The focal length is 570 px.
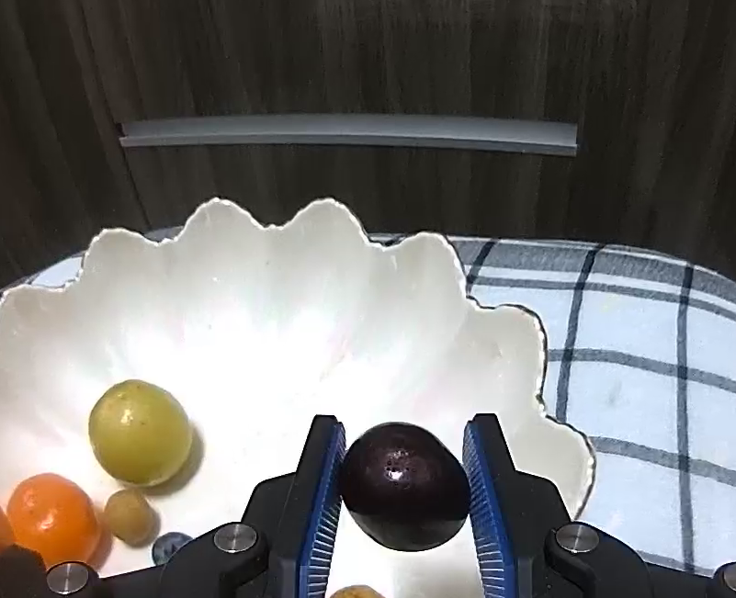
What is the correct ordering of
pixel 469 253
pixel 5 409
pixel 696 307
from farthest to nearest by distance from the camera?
1. pixel 469 253
2. pixel 696 307
3. pixel 5 409

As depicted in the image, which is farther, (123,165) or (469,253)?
(123,165)

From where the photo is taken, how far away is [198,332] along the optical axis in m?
0.29

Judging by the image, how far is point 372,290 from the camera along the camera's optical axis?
0.27 meters

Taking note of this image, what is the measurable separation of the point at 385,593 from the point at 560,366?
14.4 centimetres

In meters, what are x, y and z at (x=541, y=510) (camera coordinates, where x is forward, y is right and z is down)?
(0.081, 0.027, 0.033)

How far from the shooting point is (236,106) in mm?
633

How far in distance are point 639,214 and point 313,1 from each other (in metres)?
0.44

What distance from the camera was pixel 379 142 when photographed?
61.9cm

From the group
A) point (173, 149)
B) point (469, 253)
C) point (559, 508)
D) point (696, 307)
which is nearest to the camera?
point (559, 508)

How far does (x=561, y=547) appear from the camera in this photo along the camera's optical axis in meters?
0.07

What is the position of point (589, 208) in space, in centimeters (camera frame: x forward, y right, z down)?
(62.0, 25.8, -10.4)

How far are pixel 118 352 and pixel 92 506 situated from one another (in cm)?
9.3

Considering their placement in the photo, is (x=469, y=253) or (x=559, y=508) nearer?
(x=559, y=508)

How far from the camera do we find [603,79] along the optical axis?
0.51 m

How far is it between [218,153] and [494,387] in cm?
56.5

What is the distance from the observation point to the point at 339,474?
0.10m

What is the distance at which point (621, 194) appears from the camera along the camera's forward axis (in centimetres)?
59.6

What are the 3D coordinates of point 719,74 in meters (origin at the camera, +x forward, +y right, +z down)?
(0.466, 0.358, -0.229)

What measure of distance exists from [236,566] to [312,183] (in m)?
0.64

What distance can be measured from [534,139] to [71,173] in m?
0.66

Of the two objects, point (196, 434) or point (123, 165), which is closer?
point (196, 434)

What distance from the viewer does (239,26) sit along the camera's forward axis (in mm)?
559
